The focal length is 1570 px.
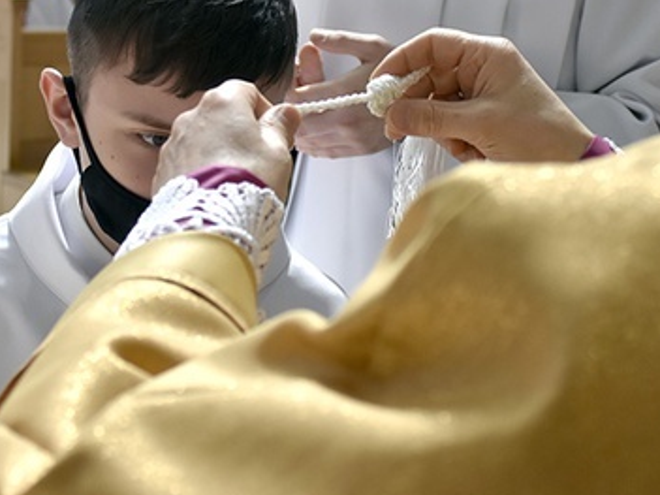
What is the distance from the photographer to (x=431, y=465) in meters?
0.88

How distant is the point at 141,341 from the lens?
1.05 m

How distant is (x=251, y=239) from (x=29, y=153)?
5.31 meters

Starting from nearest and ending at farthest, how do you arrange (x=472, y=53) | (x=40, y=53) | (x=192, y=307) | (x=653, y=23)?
(x=192, y=307)
(x=472, y=53)
(x=653, y=23)
(x=40, y=53)

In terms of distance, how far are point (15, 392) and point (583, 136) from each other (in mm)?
957

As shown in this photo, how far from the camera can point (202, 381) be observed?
0.96 m

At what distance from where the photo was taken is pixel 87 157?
212cm

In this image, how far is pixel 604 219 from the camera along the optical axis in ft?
2.94

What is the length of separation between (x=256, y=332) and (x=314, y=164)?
172cm

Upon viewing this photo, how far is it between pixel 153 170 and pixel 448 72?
41 centimetres

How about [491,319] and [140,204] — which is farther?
[140,204]

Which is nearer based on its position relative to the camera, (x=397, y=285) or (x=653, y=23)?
(x=397, y=285)

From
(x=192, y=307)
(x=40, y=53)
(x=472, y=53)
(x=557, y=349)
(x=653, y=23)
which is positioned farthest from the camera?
(x=40, y=53)

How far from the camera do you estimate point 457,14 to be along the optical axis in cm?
262

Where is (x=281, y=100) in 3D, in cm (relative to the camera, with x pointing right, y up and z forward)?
(-7, 20, 216)

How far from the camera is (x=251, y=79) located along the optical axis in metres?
2.11

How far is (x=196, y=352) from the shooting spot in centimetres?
105

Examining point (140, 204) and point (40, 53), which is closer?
point (140, 204)

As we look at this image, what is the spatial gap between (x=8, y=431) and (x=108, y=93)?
1083 millimetres

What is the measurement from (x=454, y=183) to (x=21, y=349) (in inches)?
45.9

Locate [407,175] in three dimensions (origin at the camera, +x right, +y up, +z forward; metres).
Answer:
(0.11, 0.10, 2.22)

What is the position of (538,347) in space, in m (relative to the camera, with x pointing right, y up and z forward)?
(0.12, -0.06, 0.88)

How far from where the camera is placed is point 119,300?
3.56 ft
